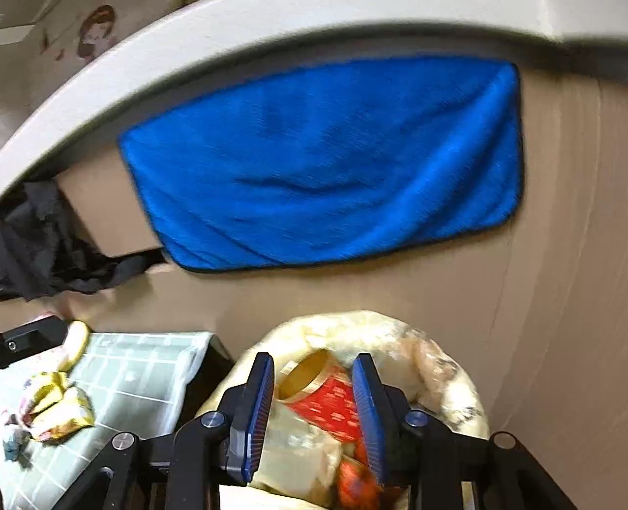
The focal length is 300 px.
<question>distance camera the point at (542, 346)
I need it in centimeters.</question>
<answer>26.8cm</answer>
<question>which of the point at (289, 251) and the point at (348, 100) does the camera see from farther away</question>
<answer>The point at (289, 251)</answer>
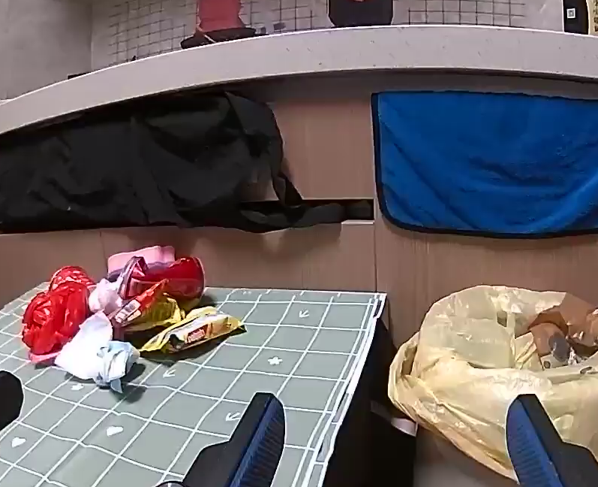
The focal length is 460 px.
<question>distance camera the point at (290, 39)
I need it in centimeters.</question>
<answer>52.4cm</answer>
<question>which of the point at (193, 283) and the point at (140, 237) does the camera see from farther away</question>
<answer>The point at (140, 237)</answer>
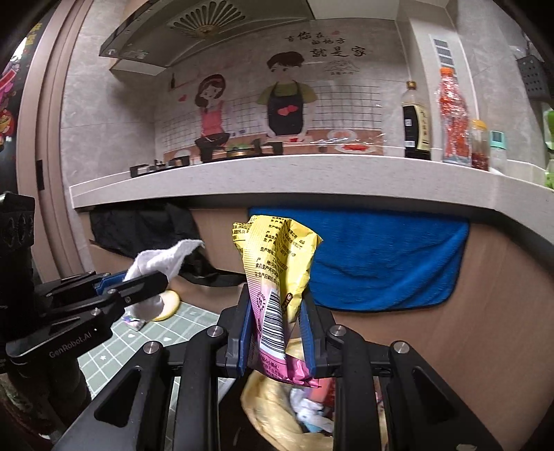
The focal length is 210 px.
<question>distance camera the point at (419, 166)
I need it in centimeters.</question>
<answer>21.9cm</answer>
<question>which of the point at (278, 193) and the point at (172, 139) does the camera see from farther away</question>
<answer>The point at (172, 139)</answer>
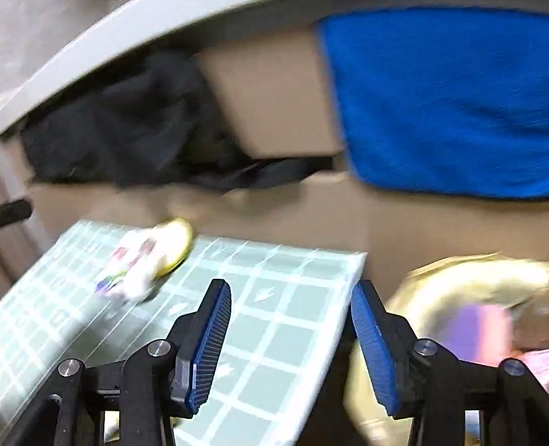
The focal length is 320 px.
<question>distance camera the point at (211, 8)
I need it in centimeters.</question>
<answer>23.1cm</answer>
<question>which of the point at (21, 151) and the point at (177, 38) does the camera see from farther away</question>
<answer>The point at (21, 151)</answer>
